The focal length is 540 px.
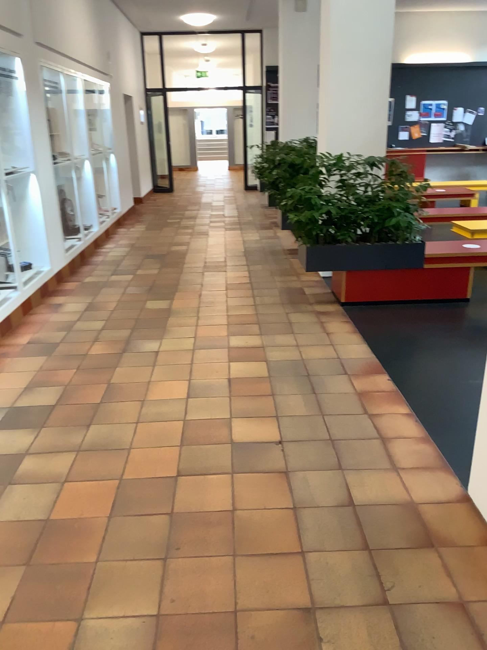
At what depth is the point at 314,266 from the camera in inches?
180

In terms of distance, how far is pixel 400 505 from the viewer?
2.22 m

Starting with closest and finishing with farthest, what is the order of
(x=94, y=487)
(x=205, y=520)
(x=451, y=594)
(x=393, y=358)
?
(x=451, y=594)
(x=205, y=520)
(x=94, y=487)
(x=393, y=358)

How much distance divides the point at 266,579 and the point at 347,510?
1.60 ft

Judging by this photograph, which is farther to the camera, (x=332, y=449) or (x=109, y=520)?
(x=332, y=449)

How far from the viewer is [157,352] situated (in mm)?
3795

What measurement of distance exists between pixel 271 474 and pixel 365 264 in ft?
8.56

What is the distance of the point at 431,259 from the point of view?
474cm

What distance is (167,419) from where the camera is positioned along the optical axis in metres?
2.93

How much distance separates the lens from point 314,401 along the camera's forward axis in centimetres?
308

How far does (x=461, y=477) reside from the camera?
238 centimetres

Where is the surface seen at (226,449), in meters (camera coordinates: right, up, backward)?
(-0.08, -0.64, -2.64)

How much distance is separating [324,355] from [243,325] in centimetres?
81

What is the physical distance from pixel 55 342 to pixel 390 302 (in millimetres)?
2793

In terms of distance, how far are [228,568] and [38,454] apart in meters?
1.23

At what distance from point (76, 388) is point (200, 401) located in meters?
0.81

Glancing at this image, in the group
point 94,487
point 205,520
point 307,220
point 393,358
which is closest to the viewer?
point 205,520

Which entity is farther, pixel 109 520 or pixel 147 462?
pixel 147 462

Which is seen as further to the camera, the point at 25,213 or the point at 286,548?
the point at 25,213

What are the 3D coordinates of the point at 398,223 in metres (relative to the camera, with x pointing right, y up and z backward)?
(1.27, 0.77, -4.38)

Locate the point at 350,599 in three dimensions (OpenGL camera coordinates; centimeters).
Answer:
(36, -94, -180)

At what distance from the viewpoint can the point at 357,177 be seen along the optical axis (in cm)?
458

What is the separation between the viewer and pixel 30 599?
6.00 feet
